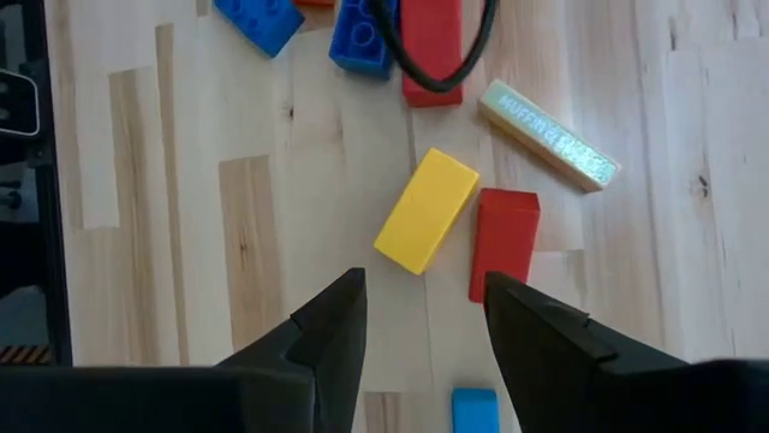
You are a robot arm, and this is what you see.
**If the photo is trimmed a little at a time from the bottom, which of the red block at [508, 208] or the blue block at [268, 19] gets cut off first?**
the red block

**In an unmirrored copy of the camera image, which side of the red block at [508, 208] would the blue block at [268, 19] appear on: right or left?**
left

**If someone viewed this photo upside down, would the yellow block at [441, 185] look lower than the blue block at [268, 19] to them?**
no

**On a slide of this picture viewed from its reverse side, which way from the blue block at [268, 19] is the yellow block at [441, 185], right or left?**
left

